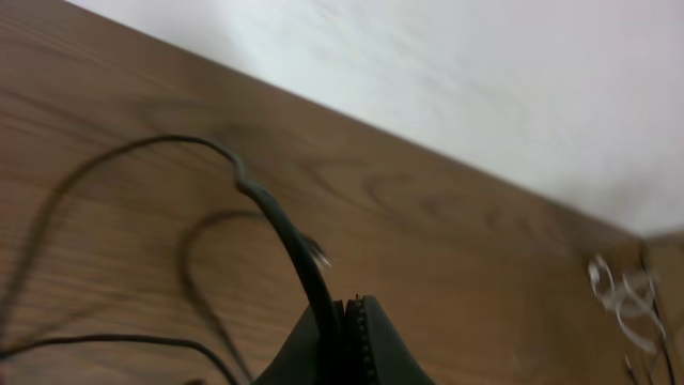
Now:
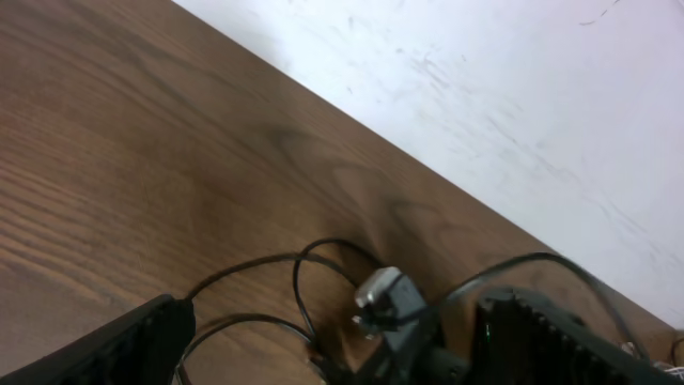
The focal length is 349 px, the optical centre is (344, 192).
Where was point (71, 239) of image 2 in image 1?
out of view
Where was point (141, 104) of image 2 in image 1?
out of view
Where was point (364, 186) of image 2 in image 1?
[272, 151]
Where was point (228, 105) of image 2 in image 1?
[68, 82]
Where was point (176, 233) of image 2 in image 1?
[11, 255]
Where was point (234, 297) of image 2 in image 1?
[111, 316]
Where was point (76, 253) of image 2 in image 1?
out of view
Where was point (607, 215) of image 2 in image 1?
[554, 133]
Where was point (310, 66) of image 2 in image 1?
[171, 18]
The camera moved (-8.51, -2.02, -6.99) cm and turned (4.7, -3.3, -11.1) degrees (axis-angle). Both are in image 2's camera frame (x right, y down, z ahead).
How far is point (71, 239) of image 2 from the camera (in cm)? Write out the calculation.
In image 1: out of view, so can't triangulate
Depth ≈ 31.4 cm
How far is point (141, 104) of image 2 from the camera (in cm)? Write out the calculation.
In image 1: out of view, so can't triangulate
Depth ≈ 38.5 cm
